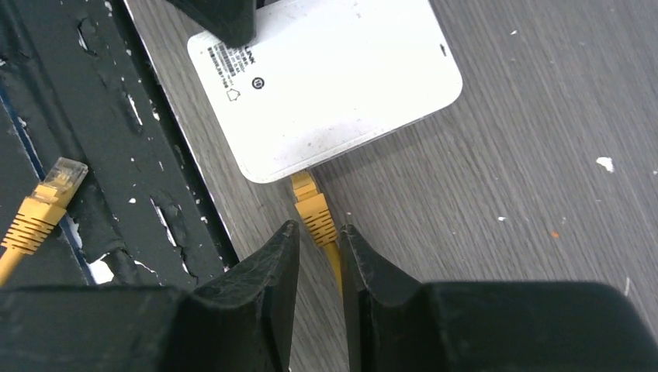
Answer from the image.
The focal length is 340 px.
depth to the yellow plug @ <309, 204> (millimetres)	139
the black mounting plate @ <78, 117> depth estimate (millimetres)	155
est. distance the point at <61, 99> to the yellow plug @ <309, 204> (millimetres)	127
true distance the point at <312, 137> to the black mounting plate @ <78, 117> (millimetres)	111
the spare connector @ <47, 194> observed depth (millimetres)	145
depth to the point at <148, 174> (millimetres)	158
